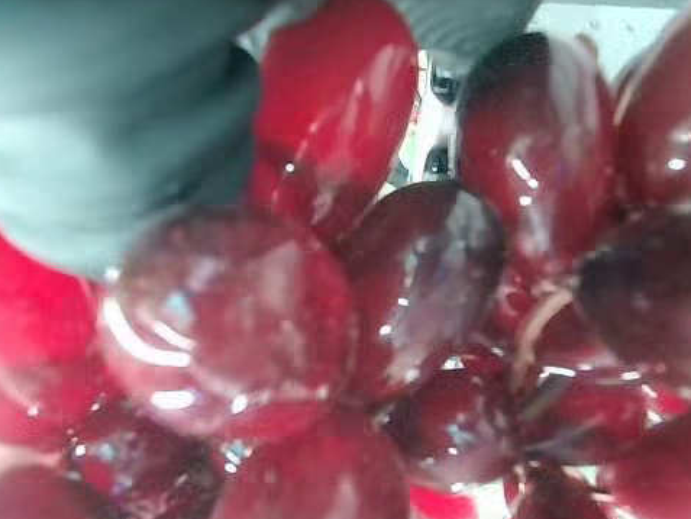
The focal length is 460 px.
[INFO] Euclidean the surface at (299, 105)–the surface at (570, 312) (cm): 6
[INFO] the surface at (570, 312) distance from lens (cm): 8
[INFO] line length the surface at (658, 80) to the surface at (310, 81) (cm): 5
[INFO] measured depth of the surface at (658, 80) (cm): 8
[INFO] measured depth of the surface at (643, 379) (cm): 8
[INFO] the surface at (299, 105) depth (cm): 7
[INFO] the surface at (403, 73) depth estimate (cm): 7
